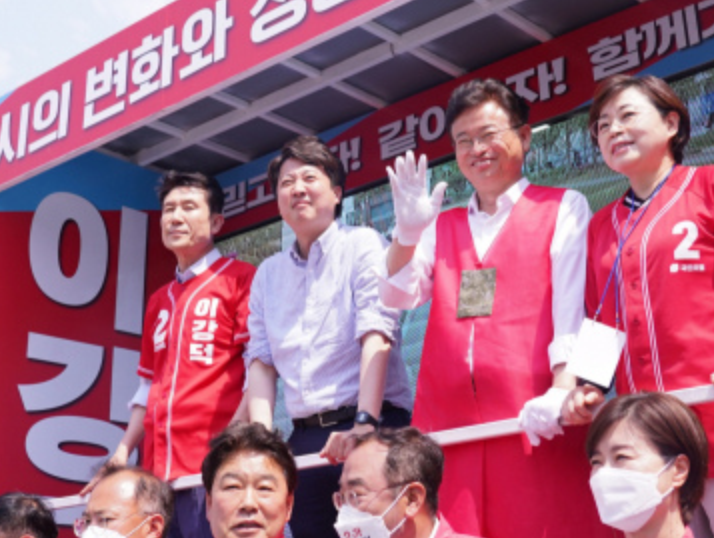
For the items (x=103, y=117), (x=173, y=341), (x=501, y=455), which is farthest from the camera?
(x=103, y=117)

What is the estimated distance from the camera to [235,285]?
4.41 m

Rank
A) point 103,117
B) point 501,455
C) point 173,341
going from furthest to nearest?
point 103,117 > point 173,341 > point 501,455

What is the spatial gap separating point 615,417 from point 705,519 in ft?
1.44

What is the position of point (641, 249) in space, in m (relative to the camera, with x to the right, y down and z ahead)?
(0.76, -0.05, 2.93)

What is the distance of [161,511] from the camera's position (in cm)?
375

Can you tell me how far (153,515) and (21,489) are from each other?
2115 mm

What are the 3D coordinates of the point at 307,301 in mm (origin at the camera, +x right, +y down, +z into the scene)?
(-179, 113, 3903)

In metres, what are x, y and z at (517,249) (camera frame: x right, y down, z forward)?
(0.47, -0.06, 3.19)

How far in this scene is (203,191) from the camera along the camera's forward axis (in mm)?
4576

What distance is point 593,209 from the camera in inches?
197

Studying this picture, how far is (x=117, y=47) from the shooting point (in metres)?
5.21

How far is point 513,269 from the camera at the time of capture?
10.4ft

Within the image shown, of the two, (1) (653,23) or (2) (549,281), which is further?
(1) (653,23)

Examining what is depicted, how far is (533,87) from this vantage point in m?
4.99

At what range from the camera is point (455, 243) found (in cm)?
333

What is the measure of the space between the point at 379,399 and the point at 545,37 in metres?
2.24

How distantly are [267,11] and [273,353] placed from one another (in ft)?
4.99

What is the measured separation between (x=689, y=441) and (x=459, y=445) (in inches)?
30.0

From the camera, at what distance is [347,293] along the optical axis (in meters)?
3.80

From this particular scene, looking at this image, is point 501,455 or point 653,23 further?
point 653,23

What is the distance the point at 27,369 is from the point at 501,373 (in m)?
3.45

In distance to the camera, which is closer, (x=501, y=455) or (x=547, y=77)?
(x=501, y=455)
